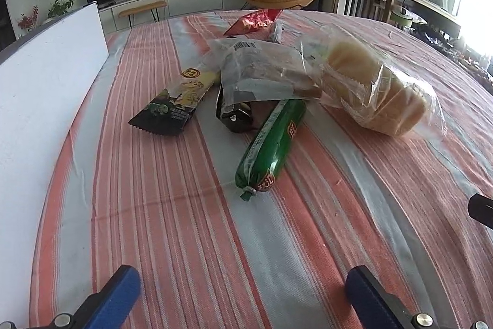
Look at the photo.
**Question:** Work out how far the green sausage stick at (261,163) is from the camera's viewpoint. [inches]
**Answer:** 5.6 inches

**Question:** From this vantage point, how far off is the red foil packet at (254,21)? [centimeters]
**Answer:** 32.3 centimeters

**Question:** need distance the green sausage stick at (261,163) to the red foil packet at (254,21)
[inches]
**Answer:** 12.8 inches

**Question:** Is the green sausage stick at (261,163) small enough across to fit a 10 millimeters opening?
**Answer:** no

